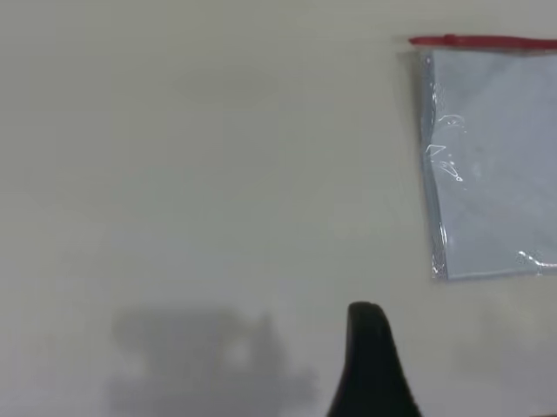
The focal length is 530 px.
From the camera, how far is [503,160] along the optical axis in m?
0.507

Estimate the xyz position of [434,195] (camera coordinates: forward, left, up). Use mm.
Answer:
(495, -139, 18)

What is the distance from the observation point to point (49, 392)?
425 millimetres

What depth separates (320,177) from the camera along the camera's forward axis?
0.488m

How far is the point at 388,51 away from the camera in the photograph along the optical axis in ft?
1.714

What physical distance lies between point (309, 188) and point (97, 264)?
0.636ft

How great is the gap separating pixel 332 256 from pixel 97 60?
0.277 meters

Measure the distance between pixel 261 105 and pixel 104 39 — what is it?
0.506ft

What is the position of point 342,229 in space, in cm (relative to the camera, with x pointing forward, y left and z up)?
(48.1, -5.2, -1.4)

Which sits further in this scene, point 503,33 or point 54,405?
point 503,33

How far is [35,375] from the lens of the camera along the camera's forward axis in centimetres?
42.6

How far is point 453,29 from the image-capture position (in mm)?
533

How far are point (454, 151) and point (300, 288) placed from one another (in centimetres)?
19.5

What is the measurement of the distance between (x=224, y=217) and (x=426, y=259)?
0.611 feet

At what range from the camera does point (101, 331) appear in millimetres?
438

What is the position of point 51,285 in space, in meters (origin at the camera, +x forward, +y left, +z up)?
(0.441, 0.191, -0.058)

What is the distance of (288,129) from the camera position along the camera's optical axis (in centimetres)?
49.4

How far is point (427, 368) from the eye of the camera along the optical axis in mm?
467

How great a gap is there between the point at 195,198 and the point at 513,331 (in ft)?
1.011
